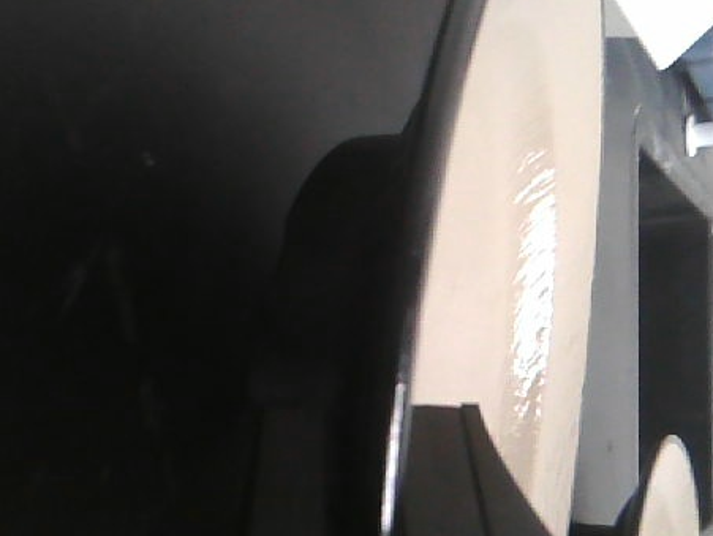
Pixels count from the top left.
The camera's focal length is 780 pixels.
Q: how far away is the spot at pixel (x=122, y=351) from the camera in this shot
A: 175 millimeters or so.
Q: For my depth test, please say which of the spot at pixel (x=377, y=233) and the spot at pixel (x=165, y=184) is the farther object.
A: Probably the spot at pixel (x=165, y=184).
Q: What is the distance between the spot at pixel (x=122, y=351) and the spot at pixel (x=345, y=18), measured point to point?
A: Just about 145 millimeters.
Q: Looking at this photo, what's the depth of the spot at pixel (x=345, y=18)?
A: It's about 264 millimeters away.
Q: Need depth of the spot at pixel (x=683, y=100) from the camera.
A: Its depth is about 811 millimeters.
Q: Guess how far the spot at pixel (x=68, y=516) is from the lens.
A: The depth is 160 millimeters.
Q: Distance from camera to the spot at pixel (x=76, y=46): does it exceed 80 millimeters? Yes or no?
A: yes
